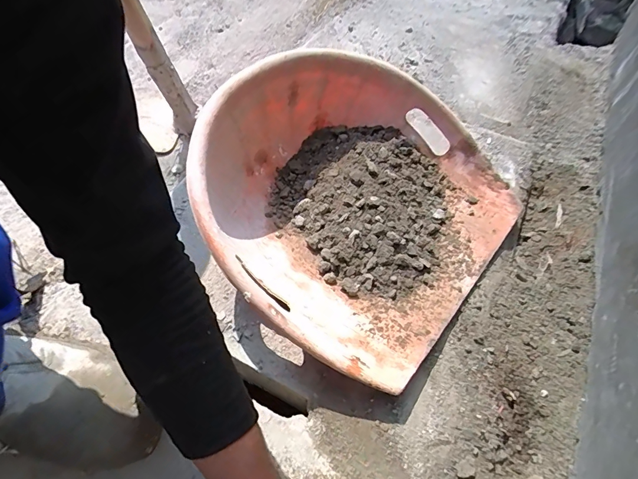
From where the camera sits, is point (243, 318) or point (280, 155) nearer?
point (243, 318)

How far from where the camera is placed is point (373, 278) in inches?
20.00

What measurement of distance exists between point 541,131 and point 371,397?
0.632 metres

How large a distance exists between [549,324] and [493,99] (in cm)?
46.9

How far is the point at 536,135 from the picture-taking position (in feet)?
2.465

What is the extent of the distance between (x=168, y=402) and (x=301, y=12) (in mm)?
1067

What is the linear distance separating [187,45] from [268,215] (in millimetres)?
643

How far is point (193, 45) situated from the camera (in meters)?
0.963

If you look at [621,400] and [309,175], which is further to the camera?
[309,175]

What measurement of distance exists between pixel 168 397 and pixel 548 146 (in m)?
0.767

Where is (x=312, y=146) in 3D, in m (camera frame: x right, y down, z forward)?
(-0.011, -0.155, 0.638)

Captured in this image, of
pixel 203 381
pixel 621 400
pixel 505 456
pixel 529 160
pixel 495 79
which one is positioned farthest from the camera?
pixel 495 79

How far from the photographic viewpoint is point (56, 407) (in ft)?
1.240

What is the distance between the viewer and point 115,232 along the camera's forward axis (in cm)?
27.2

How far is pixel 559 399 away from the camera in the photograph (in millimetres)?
456

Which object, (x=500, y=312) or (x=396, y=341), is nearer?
(x=396, y=341)

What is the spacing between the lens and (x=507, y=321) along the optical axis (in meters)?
0.517

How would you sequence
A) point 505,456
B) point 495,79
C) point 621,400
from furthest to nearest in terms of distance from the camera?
1. point 495,79
2. point 505,456
3. point 621,400

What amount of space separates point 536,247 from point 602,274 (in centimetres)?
10.8

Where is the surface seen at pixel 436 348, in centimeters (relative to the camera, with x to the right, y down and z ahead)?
(14.8, 13.7, 48.4)

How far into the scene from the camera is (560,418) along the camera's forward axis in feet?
1.435

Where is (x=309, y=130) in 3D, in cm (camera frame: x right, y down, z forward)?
(-1.5, -18.1, 63.9)

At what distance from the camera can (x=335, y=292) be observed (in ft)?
1.653
